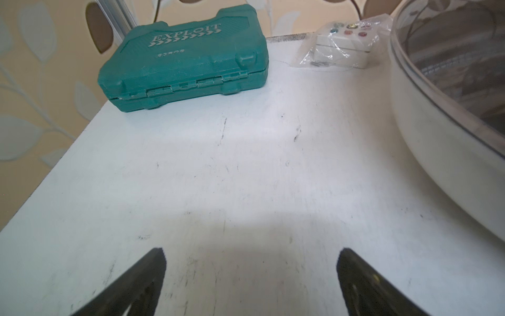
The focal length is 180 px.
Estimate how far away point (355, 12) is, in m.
0.362
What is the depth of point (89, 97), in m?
0.335
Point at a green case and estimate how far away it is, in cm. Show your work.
Location: (193, 59)
Opposite edges: (98, 77), (265, 43)
Span in the image = sqrt((265 - 98)**2 + (77 - 43)**2) = 170 px
True span ~ 23.5 cm
Depth = focal length * true span / span in the image = 180 * 23.5 / 170 = 24.9 cm
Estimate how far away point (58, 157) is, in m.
0.284
